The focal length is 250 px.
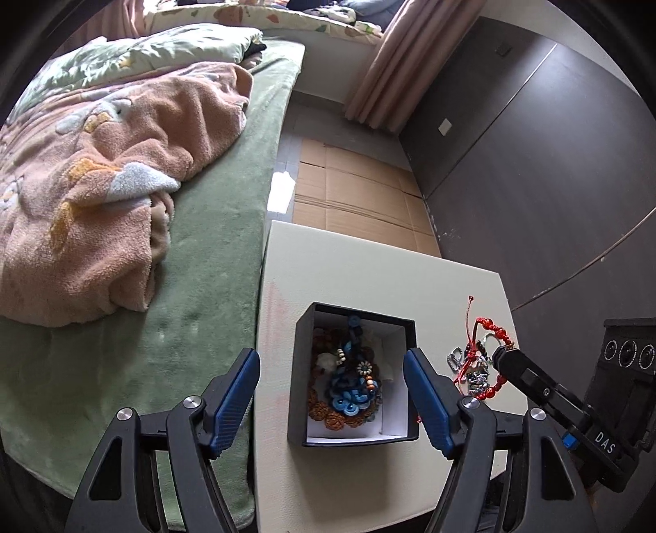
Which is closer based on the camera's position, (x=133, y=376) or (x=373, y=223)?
(x=133, y=376)

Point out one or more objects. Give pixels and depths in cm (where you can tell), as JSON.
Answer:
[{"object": "blue bracelet", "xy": [352, 388]}, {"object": "box", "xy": [301, 371], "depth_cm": 19.3}]

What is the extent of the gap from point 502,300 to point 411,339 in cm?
30.1

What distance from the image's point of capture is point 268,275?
0.868 ft

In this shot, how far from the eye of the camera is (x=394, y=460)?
21.5 centimetres

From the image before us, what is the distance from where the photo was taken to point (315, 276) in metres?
0.285

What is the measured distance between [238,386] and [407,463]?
237mm

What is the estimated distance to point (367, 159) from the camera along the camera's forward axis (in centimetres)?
125.2

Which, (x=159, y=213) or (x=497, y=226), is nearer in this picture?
(x=159, y=213)

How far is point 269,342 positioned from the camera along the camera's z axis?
23.3cm

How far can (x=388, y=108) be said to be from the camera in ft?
4.121

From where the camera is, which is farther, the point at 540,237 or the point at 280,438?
the point at 540,237

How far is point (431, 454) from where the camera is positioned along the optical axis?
230 mm

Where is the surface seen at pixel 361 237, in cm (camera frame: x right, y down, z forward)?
(12.3, -18.5, 95.9)

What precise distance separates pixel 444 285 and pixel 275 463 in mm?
325

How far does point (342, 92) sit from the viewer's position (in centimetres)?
128.4

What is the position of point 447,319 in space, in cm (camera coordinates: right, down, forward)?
(16.6, 4.9, 32.9)

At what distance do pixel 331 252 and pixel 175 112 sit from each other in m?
0.307
